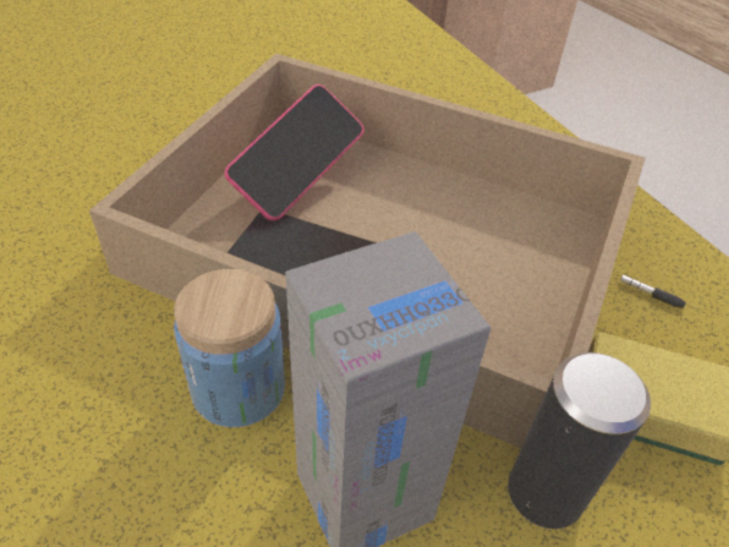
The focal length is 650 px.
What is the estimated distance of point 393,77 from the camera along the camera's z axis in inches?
33.26

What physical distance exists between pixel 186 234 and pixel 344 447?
1.218 ft

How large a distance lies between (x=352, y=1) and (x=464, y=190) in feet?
1.52

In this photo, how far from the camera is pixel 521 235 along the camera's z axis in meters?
0.64

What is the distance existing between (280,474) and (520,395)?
17.6 centimetres

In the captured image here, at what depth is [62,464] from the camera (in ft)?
1.51

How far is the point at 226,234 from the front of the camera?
625mm

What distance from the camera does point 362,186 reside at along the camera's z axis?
26.94 inches

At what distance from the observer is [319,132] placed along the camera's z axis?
655mm

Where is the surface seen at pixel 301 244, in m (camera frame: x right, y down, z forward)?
(-0.059, -0.027, 0.609)

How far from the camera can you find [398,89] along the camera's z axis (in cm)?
68.3

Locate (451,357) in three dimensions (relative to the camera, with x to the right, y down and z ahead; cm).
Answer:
(3.9, 3.8, 29.8)

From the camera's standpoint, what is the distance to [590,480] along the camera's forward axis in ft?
1.28

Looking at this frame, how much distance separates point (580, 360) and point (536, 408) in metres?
0.08

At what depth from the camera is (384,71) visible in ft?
2.80

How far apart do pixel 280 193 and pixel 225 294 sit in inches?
8.31

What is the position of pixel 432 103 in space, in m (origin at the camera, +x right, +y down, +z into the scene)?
(0.069, -0.173, 0.668)
